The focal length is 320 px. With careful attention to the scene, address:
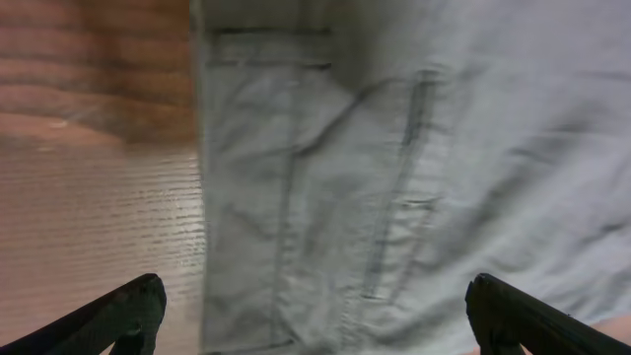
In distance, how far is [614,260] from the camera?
0.862 feet

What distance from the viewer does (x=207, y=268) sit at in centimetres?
17.3

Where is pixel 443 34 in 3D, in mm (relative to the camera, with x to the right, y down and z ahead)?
(65, -75, 165)

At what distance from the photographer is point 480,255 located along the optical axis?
221 mm

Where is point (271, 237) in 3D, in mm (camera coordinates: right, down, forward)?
(-26, 33, 177)

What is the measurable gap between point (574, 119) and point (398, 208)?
5.12 inches

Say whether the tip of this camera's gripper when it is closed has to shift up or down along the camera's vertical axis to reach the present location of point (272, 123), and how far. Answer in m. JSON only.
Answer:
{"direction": "up", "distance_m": 0.061}

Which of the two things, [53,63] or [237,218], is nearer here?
[53,63]

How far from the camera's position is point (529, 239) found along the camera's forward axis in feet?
0.750

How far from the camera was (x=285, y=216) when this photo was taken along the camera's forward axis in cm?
17.6

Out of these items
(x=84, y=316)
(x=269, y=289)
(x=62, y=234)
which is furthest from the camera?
(x=269, y=289)

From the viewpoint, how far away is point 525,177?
0.209 metres

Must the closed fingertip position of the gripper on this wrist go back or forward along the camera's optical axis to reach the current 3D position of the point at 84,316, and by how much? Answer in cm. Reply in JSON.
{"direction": "back", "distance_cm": 2.7}

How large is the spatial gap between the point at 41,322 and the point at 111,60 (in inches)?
5.32

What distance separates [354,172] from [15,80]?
0.508 ft

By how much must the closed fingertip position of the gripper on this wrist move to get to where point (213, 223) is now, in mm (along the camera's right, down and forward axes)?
(-54, -10, 71)

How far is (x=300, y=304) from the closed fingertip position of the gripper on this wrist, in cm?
10.9

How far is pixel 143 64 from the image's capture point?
0.450 feet

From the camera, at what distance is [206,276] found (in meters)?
0.174

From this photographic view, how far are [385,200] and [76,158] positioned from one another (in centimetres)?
15.7

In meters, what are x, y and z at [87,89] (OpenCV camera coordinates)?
(-0.098, -0.038, 0.135)

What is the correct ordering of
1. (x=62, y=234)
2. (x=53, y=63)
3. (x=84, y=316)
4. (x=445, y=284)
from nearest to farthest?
(x=84, y=316) → (x=53, y=63) → (x=62, y=234) → (x=445, y=284)

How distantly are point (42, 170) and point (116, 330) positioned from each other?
0.348 ft

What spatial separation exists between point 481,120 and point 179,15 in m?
0.167

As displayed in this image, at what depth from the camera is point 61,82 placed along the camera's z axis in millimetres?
132

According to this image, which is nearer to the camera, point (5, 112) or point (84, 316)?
point (84, 316)

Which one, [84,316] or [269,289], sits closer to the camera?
[84,316]
